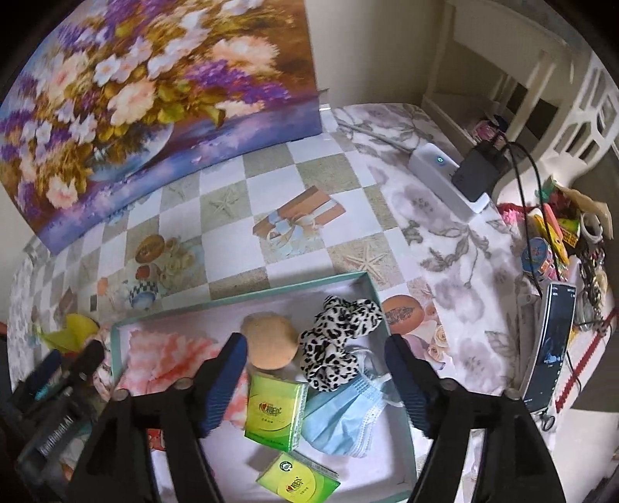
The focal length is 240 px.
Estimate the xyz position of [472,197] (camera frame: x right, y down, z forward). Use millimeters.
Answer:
(190, -90, 228)

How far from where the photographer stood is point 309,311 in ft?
0.736

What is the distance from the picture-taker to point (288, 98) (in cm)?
25.2

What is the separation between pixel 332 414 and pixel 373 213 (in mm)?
212

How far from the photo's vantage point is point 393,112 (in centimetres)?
33.1

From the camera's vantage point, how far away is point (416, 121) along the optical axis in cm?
32.4

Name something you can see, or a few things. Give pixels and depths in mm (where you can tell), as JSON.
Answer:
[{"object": "shallow teal-rimmed box", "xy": [272, 293], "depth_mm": 214}, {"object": "pink-and-white cloth", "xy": [166, 358], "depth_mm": 170}, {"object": "power strip", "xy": [445, 178], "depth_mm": 245}, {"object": "flower painting", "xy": [147, 97]}, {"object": "leopard-print scrunchie", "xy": [337, 337], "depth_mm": 170}, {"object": "tan puff", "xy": [271, 344], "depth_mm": 202}]

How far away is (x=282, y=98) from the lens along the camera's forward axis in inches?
9.83

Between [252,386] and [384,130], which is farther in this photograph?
[384,130]

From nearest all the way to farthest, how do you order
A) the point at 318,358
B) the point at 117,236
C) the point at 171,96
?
the point at 318,358, the point at 171,96, the point at 117,236

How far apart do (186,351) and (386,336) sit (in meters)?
0.176

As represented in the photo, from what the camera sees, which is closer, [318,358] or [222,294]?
[318,358]

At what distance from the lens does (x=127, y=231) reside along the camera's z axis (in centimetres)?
27.1

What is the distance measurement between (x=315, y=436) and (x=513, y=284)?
0.955 ft

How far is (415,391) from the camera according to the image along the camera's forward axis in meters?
0.072

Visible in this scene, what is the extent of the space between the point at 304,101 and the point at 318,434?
0.382 m

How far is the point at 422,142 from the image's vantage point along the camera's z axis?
0.995 ft

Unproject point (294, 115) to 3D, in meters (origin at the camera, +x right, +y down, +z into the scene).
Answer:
(-0.026, -0.216, 0.273)
